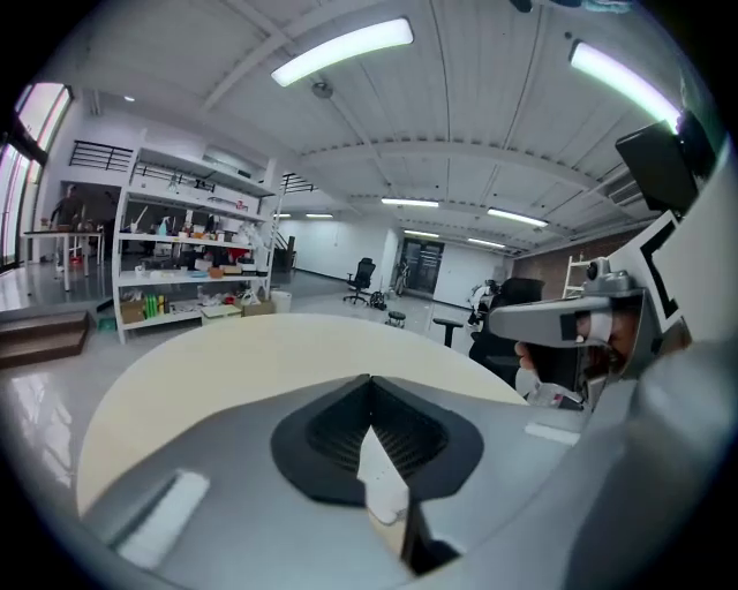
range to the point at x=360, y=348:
0.6 m
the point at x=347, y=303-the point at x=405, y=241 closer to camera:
the point at x=347, y=303
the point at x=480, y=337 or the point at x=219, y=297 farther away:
the point at x=219, y=297
